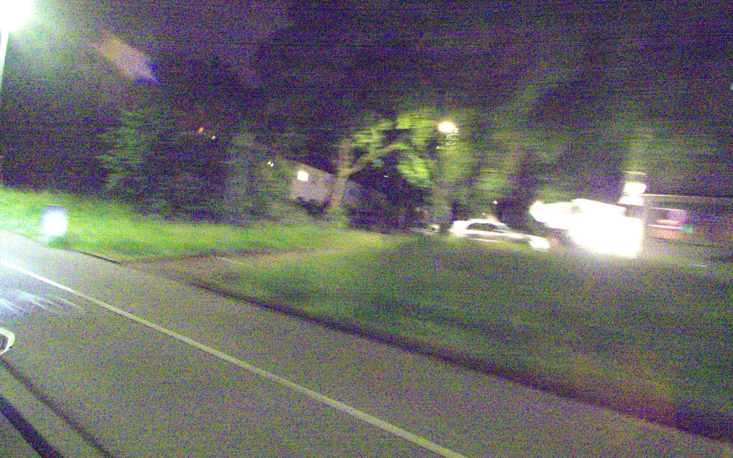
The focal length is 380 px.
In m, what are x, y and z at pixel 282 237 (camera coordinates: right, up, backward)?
(-3.35, 0.05, -14.67)

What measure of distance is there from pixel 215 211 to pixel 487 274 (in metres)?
11.6

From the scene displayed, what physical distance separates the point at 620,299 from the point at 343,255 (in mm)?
5333

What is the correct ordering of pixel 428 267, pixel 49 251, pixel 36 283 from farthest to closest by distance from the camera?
1. pixel 49 251
2. pixel 428 267
3. pixel 36 283

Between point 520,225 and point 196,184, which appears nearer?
point 196,184

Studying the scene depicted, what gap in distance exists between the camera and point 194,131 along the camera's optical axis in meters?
15.4

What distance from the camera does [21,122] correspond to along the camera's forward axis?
117 ft

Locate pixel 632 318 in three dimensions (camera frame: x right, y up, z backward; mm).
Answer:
(3723, -1075, -5307)

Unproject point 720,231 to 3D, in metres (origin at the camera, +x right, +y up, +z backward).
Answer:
(14.30, 0.32, -15.29)

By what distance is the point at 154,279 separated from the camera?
24.6ft

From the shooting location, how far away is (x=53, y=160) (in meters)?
27.2

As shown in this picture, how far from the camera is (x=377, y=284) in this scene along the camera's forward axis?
7057 millimetres

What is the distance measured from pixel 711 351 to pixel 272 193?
16.6m

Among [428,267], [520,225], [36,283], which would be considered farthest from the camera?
[520,225]

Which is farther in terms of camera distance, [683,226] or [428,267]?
[683,226]

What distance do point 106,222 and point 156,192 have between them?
3901 millimetres

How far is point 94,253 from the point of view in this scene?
949 cm

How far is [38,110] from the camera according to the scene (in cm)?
3441

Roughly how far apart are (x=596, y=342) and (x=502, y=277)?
9.11ft

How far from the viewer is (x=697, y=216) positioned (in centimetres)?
1567

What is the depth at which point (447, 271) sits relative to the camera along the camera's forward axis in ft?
24.8

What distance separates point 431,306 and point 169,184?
14139 millimetres

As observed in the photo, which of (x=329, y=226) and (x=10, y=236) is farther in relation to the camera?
(x=329, y=226)
